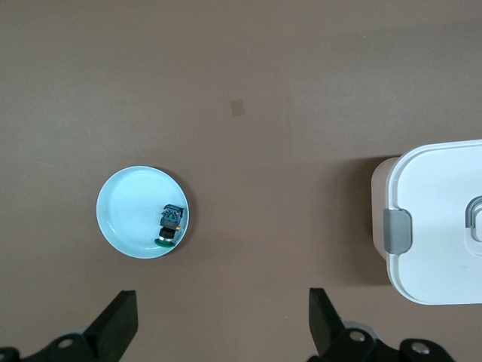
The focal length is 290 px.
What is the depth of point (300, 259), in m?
0.588
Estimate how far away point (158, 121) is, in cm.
57.0
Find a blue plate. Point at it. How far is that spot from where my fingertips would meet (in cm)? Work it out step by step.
Where the fingertips would meet: at (225, 294), depth ≈ 16.4 cm
Blue plate: at (128, 219), depth ≈ 59.2 cm
Forward = object depth - fingertip depth = 59.2 - 16.4 = 42.8 cm
Right of the fingertips ≈ -22.3 cm
Down from the fingertips ≈ 0.8 cm
Total distance = √(forward² + right² + down²) = √(42.8² + (-22.3)² + 0.8²) = 48.3 cm
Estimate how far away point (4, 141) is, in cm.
59.0
